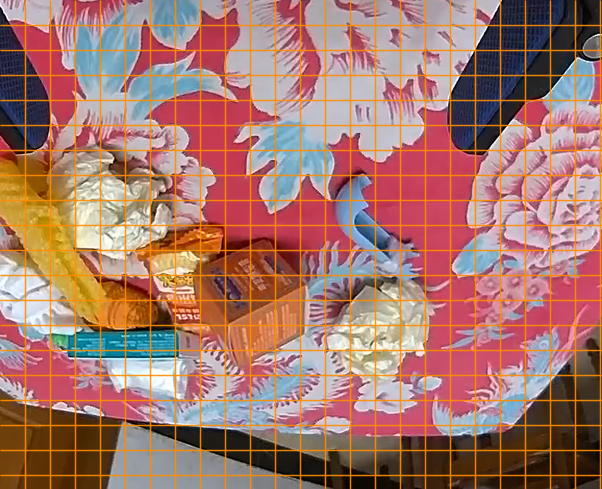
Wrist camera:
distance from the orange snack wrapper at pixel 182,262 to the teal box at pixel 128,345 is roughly 9 centimetres
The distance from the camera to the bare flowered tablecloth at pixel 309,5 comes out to 19 centimetres.
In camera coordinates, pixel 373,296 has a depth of 29 centimetres.
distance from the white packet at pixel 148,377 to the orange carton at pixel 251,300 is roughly 16 centimetres
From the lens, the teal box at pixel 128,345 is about 31 centimetres away.
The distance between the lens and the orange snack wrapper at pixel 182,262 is 27 centimetres.
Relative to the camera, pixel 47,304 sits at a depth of 29 centimetres.
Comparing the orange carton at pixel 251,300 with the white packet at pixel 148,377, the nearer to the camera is the orange carton.
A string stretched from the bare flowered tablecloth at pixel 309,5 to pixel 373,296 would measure 18 centimetres.
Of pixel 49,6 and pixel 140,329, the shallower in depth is pixel 49,6.
